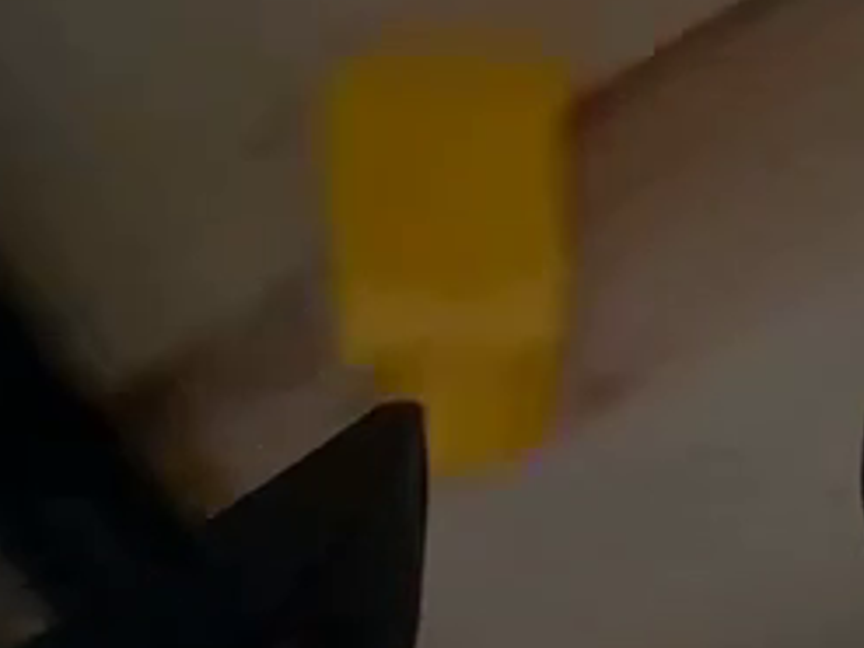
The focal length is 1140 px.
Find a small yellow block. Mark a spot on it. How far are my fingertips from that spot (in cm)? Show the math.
Where the fingertips would meet: pixel (655, 447), depth ~ 11.0 cm
Small yellow block: pixel (449, 246), depth ~ 14.9 cm
Forward = object depth - fingertip depth = 14.9 - 11.0 = 3.9 cm
Right of the fingertips ~ -2.3 cm
Down from the fingertips ~ -1.9 cm
Total distance = sqrt(forward**2 + right**2 + down**2) = sqrt(3.9**2 + (-2.3)**2 + (-1.9)**2) = 4.9 cm
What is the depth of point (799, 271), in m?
0.18
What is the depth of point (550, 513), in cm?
19.6
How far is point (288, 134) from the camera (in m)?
0.18
